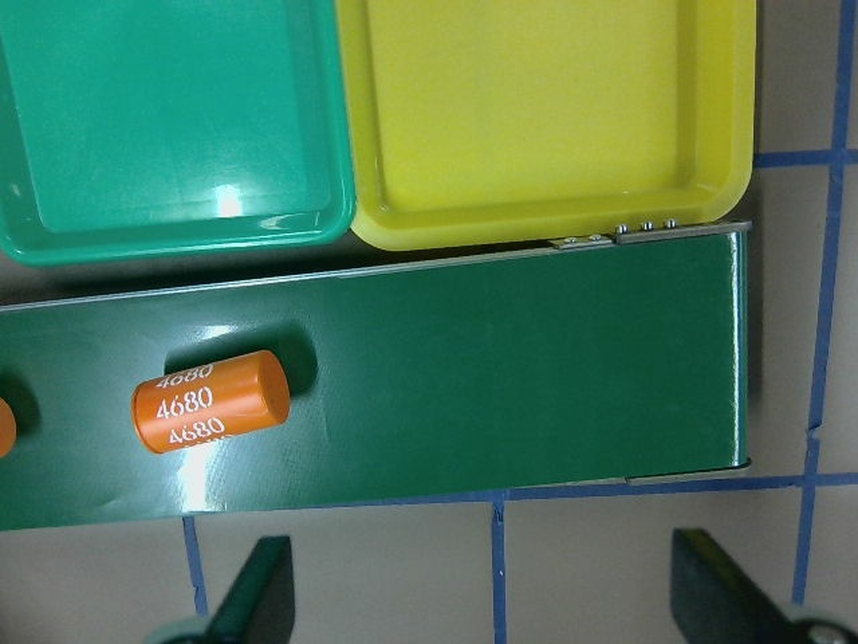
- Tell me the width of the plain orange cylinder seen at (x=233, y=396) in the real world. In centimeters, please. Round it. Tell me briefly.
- The span of the plain orange cylinder seen at (x=233, y=396) from edge to edge is 5cm.
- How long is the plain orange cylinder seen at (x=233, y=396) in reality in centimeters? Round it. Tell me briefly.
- The object referred to as the plain orange cylinder seen at (x=233, y=396) is roughly 9cm long.
